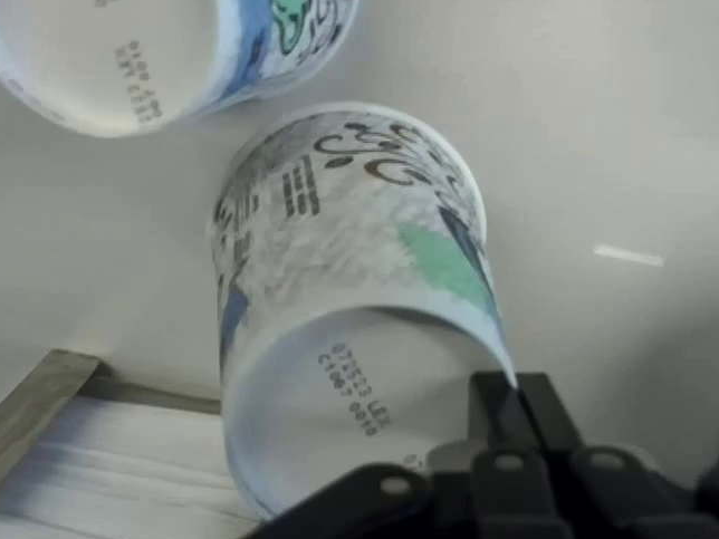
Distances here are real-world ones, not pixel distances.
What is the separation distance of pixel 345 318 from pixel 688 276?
0.648 feet

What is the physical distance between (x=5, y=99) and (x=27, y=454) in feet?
0.45

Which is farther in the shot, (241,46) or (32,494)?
(32,494)

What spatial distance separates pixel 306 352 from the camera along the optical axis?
0.537 ft

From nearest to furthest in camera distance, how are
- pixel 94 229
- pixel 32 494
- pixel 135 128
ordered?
pixel 135 128
pixel 32 494
pixel 94 229

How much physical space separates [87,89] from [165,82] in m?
0.02

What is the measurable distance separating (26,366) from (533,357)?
0.23 meters

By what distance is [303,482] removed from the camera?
0.17m

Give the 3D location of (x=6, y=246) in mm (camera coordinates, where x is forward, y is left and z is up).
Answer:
(349, 149, 10)

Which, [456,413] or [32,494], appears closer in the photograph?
[456,413]

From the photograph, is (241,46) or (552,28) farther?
(552,28)

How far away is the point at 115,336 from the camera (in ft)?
1.19

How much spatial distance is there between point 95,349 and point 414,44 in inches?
7.65

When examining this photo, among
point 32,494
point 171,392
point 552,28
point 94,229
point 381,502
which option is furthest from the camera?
point 171,392

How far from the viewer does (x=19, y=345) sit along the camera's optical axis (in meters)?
0.37

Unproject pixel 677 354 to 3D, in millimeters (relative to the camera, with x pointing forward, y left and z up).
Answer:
(326, -127, -34)

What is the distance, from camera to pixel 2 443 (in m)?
0.31

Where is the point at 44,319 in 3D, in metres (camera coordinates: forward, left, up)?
(0.363, 0.139, -0.023)

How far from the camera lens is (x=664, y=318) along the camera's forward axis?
0.32m

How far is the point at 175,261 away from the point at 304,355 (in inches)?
7.45

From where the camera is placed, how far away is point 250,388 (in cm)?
16.6

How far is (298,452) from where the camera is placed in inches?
6.77

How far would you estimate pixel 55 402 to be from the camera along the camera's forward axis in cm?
33.5
